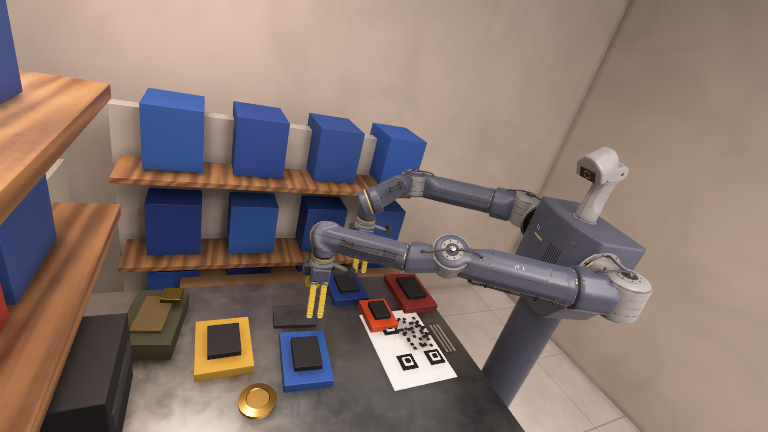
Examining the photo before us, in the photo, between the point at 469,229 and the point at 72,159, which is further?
the point at 469,229

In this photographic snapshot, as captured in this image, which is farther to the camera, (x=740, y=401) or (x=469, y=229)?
(x=469, y=229)

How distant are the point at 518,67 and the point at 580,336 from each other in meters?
1.885

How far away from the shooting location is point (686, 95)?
201.7cm

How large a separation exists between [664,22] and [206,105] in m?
2.597

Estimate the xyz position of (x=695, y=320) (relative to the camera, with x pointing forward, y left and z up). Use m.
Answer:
(1.957, -1.697, -0.569)

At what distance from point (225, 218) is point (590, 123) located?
7.962 ft

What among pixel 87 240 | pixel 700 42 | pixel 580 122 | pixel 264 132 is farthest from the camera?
pixel 580 122

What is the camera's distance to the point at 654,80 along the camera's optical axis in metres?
2.162

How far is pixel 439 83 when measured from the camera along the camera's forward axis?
2.063 m

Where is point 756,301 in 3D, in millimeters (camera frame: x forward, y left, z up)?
(1745, -1810, -415)

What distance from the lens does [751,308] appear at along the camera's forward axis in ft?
5.776

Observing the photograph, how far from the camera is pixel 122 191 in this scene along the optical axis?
4.346 ft

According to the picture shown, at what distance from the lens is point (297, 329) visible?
1.117 meters

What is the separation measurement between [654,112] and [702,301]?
1.108m

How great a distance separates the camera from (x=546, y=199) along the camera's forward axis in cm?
118.0

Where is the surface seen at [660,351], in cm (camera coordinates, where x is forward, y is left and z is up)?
(210.2, -161.8, -79.3)

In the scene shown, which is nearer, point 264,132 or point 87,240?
point 87,240

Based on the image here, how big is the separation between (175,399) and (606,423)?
2.415 meters

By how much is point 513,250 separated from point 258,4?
8.451 ft

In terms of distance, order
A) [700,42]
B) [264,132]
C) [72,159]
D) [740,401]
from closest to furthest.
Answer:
1. [264,132]
2. [72,159]
3. [740,401]
4. [700,42]

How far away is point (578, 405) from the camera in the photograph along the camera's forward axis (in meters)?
2.246

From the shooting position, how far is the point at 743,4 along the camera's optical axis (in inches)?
71.33
